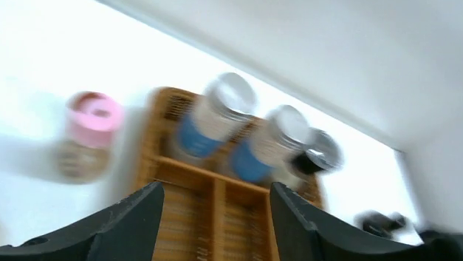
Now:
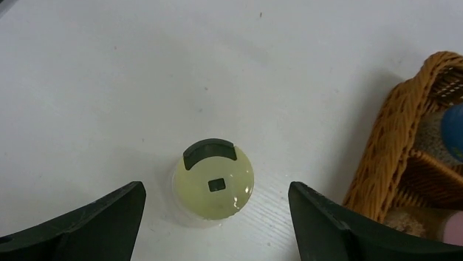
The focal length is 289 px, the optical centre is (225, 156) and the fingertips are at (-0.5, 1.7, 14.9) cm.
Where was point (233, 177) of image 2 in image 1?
out of view
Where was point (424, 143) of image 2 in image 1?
[168, 151]
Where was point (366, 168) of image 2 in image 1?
[137, 175]
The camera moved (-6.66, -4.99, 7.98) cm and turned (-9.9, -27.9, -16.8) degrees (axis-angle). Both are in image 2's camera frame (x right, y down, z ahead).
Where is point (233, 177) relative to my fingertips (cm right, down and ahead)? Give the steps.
In image 1: out of view, so can't triangulate
Depth by eye ≈ 17.0 cm
Right of the camera = (x - centre x) × depth / focal length = (233 - 225) × 17.0 / 289 = 0.5 cm
Down from the camera = (y - centre y) × depth / focal length = (177 - 156) × 17.0 / 289 = 1.2 cm
From the fingertips = (right, down, depth) - fingertips = (0.5, 1.2, 17.0) - (-0.5, 1.7, 14.9) = (1.0, -0.5, 2.1) cm
If I closed now, would that point be between the fingertips? no
